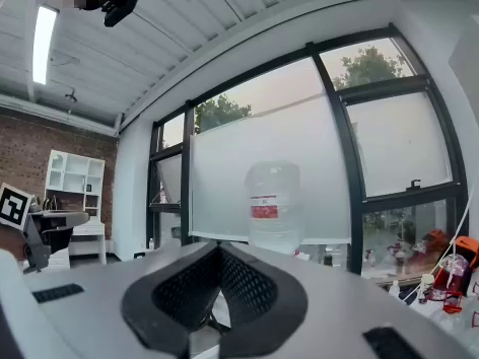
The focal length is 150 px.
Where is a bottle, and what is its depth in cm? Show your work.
Position in the image: (273, 184)
Edges: (248, 210), (301, 206)
Apparent span = sqrt((301 - 248)^2 + (210 - 206)^2) = 53 px
Physical span ≈ 24.0 cm
Distance from the camera = focal length * physical span / apparent span = 150 * 24.0 / 53 = 67.9 cm
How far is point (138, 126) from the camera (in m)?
2.408
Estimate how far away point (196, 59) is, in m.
1.503
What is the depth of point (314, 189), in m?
1.062
